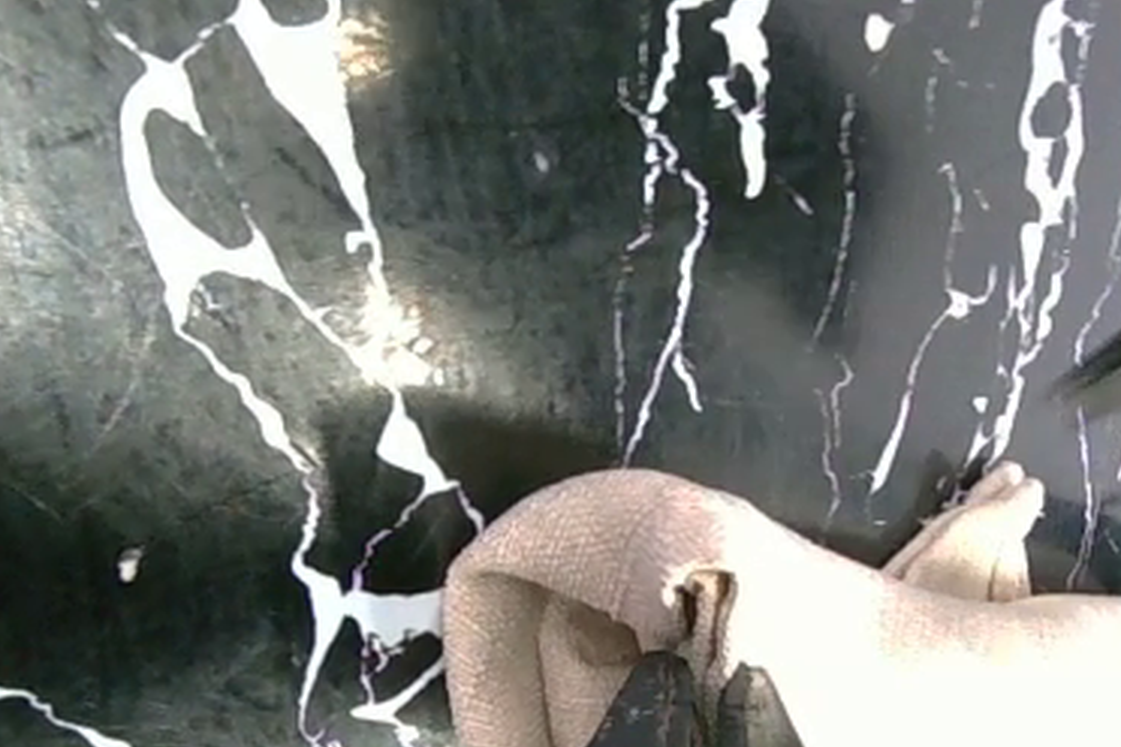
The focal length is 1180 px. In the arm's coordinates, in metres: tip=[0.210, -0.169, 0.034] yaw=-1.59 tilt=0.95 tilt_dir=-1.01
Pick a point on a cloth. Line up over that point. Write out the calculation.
Cloth: pixel (989, 718)
Spot straight below the gripper: (567, 616)
Error right in the picture ~ 0.069 m
Error up in the picture ~ -0.036 m
Picture right, in the arm's axes = (cos(yaw), sin(yaw)) = (cos(-1.59), sin(-1.59)) = (-0.019, -1.000)
Picture up, in the arm's axes = (-sin(yaw), cos(yaw)) = (1.000, -0.019)
Move = error right * picture right + error up * picture up = 0.069 * (-0.019, -1.000) + (-0.036) * (1.000, -0.019) = (-0.037, -0.068) m
Goal = tip + move = (0.210, -0.169) + (-0.037, -0.068) = (0.173, -0.237) m
Distance to move = sqrt((-0.037)**2 + (-0.068)**2) = 0.077 m
Lined up before the move (within 0.02 m)? 0.077 >= 0.02, so no
